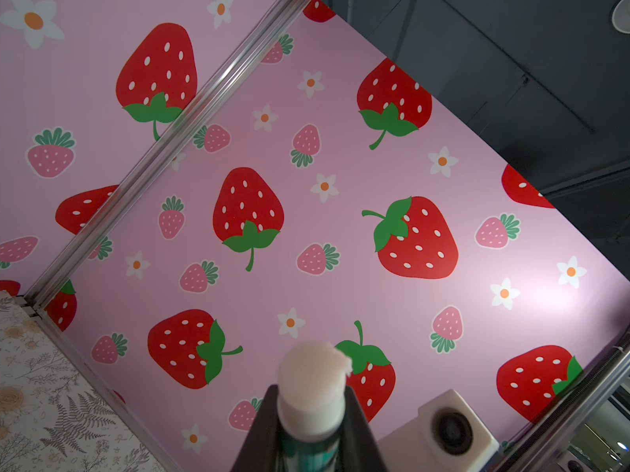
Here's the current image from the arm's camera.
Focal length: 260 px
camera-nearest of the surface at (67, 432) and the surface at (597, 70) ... The surface at (67, 432)
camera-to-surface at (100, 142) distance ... 21.0in
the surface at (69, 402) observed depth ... 19.3in
